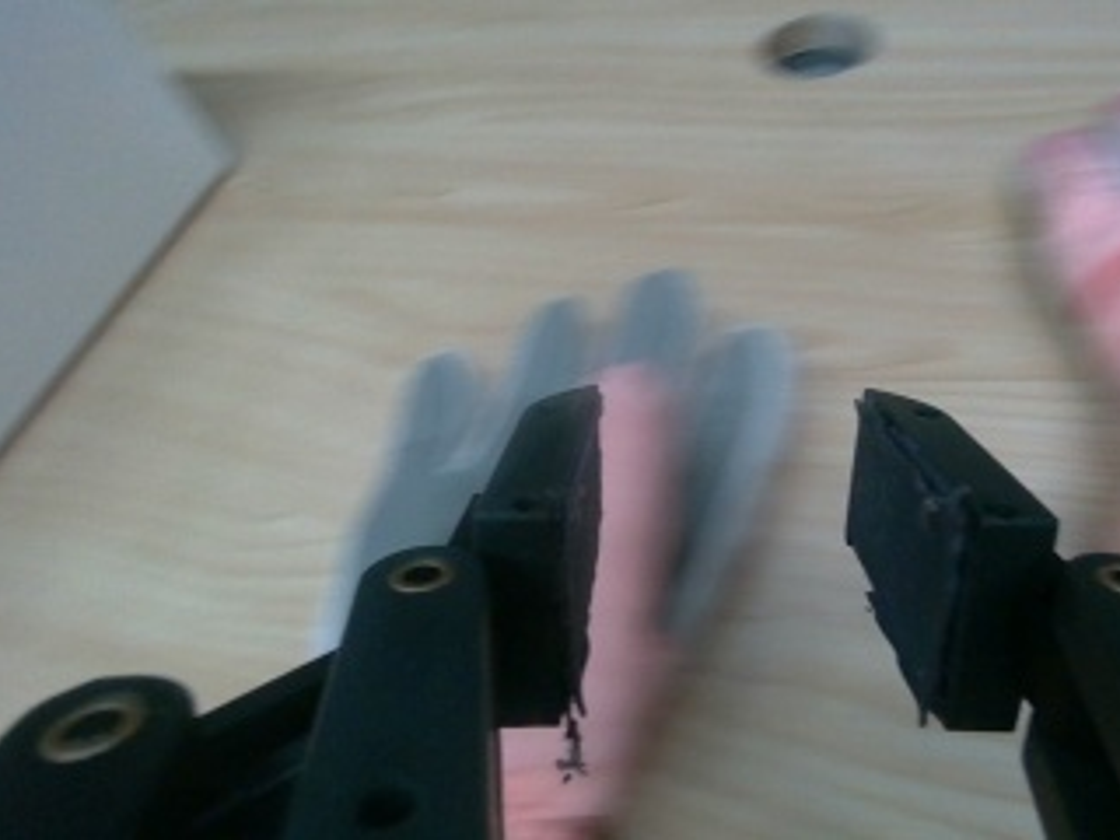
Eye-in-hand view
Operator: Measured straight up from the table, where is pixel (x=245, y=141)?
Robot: Roughly 0.0 inches.
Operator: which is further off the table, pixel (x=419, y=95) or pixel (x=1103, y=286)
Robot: Pixel (x=1103, y=286).
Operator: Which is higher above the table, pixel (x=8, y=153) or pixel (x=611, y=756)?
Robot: Pixel (x=8, y=153).
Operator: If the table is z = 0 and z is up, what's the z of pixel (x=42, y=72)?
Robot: Roughly 3.0 inches.
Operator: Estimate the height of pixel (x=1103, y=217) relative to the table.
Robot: Roughly 1.3 inches.
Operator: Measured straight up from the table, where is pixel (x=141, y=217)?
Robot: Roughly 0.7 inches.
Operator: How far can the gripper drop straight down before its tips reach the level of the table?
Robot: Roughly 3.9 inches.
